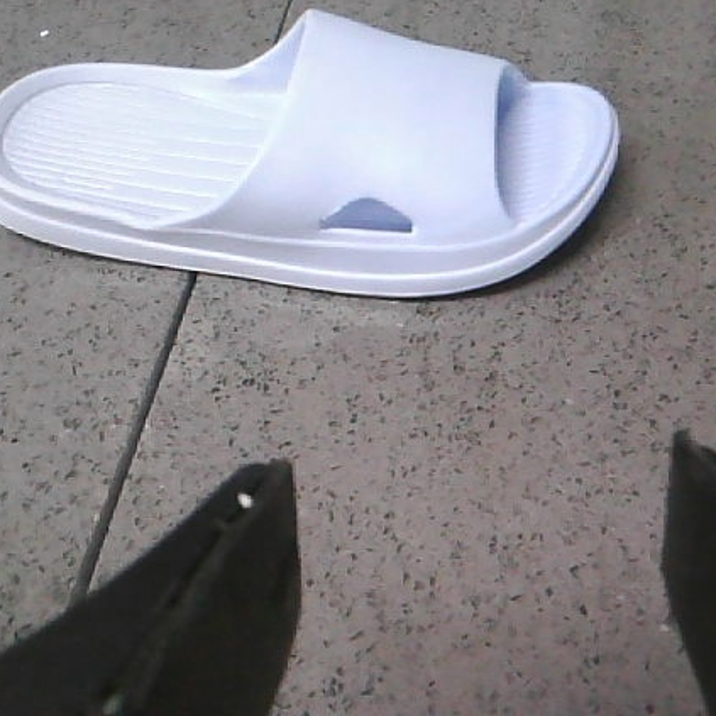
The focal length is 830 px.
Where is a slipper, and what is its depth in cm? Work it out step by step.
Pixel: (368, 161)
Edges: (276, 281), (316, 11)
Size in pixels = √((316 − 276)² + (281 − 11)²) = 273 px
Actual size ≈ 9.9 cm
Depth = focal length × actual size / size in pixels = 830 × 9.9 / 273 = 30.1 cm
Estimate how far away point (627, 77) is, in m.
0.383
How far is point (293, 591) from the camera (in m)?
0.113
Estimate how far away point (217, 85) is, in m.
0.335
